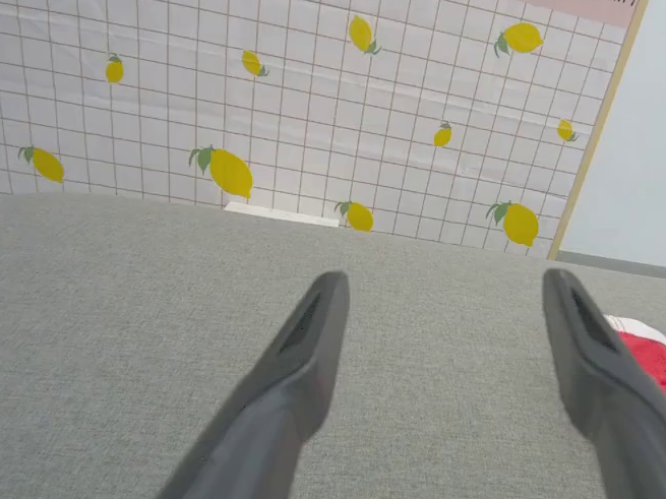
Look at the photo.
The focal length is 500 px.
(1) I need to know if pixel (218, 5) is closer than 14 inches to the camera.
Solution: No.
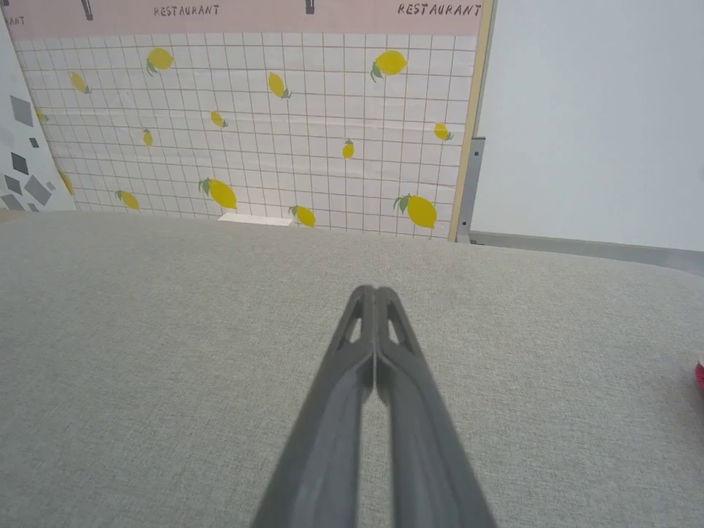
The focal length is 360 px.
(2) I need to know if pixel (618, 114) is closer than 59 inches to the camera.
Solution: Yes.
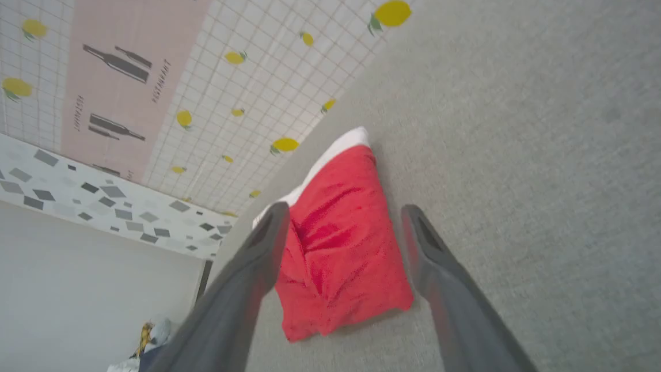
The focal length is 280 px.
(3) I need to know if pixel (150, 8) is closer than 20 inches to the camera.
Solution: No.
